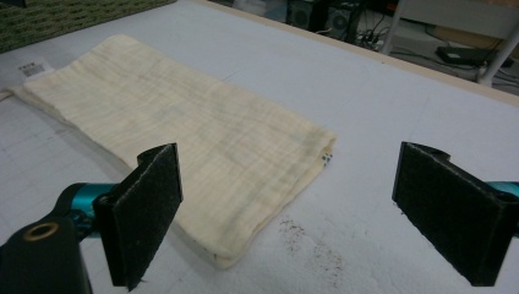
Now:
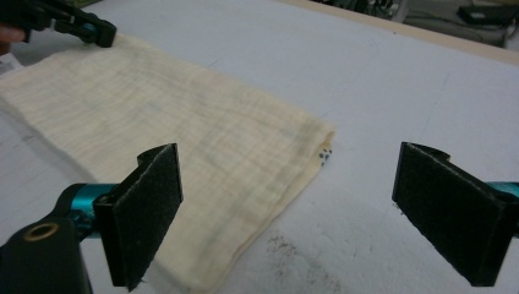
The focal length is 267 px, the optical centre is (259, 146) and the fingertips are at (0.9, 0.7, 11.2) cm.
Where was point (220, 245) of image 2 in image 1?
[243, 222]
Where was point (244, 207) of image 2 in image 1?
[260, 194]
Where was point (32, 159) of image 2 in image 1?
[66, 150]
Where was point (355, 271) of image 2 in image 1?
[353, 249]
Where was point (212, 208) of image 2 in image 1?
[233, 195]
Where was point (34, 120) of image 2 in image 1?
[70, 116]
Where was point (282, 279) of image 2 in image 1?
[293, 254]
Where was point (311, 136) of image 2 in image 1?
[317, 141]
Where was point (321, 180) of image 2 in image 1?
[324, 178]
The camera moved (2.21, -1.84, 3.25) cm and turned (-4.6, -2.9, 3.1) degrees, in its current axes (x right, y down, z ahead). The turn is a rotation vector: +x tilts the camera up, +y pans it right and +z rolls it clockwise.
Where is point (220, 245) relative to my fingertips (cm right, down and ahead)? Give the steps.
Match in image 1: (243, 222)
Lens distortion: small
Without the rotation = (243, 222) rotated by (4.6, 2.9, -3.1) degrees = (260, 200)
Parallax in y = 200 - 245 = -45 px
Pixels from centre = 200 - 146 = 54 px
Depth = (focal length * move down - pixels from centre * move ahead) / parallax = (267 * (-1.84) - 54 * 3.25) / (-45) = (-491.28 - 175.5) / (-45) = -666.78 / (-45) = 14.8 cm
Right of the camera = (x - centre x) * depth / focal length = (220 - 259) * 14.8 / 267 = -2.2 cm
Down from the camera = (y - centre y) * depth / focal length = (245 - 146) * 14.8 / 267 = 5.5 cm
From the fingertips = (right, down, depth) - fingertips = (-2.2, 5.5, 14.8) - (0.9, 0.7, 11.2) = (-3.1, 4.8, 3.6) cm
Would closing now pinch that exact spot? no
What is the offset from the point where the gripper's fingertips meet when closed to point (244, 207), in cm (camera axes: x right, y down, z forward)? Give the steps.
Match in image 1: (260, 194)
Lens distortion: small
Without the rotation = (260, 194) rotated by (4.6, 2.9, -3.1) degrees = (275, 172)
Parallax in y = 172 - 207 = -35 px
Pixels from centre = 172 - 146 = 26 px
Depth = (focal length * move down - pixels from centre * move ahead) / parallax = (267 * (-1.84) - 26 * 3.25) / (-35) = (-491.28 - 84.5) / (-35) = -575.78 / (-35) = 16.5 cm
Right of the camera = (x - centre x) * depth / focal length = (244 - 259) * 16.5 / 267 = -0.9 cm
Down from the camera = (y - centre y) * depth / focal length = (207 - 146) * 16.5 / 267 = 3.8 cm
From the fingertips = (right, down, depth) - fingertips = (-0.9, 3.8, 16.5) - (0.9, 0.7, 11.2) = (-1.8, 3.1, 5.3) cm
Would closing now pinch that exact spot? no
